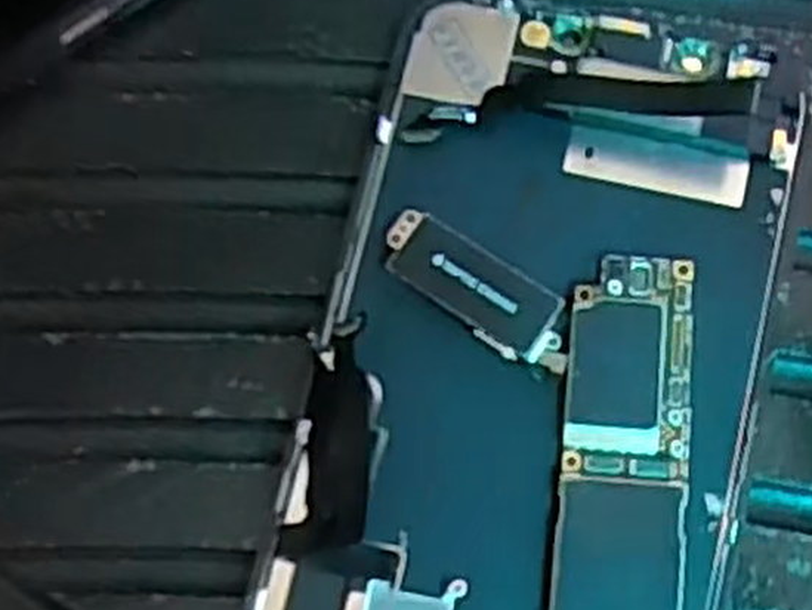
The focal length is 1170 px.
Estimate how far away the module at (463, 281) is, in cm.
18.9
